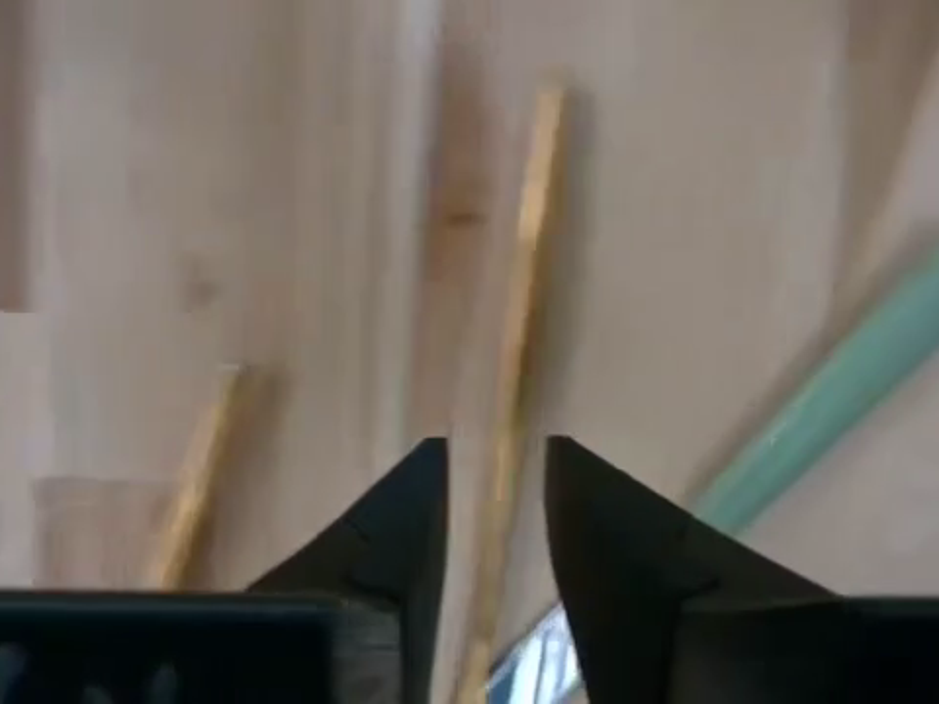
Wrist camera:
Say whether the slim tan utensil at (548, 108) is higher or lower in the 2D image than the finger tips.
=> The slim tan utensil at (548, 108) is higher in the 2D image.
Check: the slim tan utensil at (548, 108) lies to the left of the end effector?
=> nope
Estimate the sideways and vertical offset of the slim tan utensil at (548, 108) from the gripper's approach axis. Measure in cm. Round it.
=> The gripper should go 1 cm right and 6 cm up.
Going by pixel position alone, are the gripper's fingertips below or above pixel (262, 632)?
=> In the photo, the gripper's fingertips are above pixel (262, 632).
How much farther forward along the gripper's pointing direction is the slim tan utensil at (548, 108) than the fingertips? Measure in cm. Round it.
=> Roughly 5 cm ahead of the tips.
